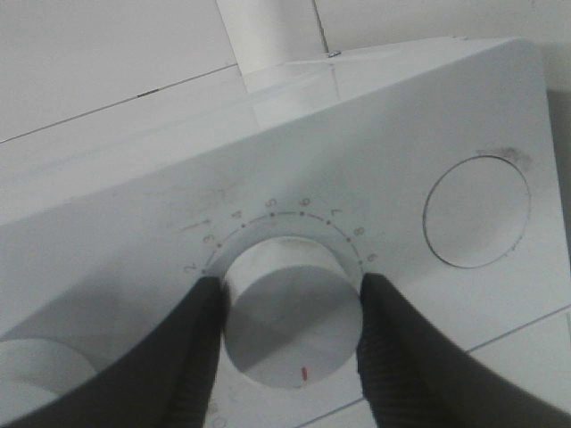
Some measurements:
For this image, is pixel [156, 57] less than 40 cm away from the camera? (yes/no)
no

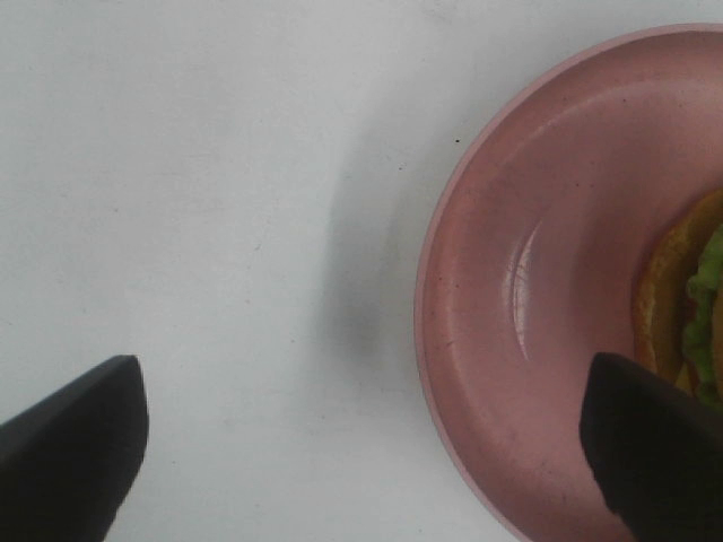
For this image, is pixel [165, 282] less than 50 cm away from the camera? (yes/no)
yes

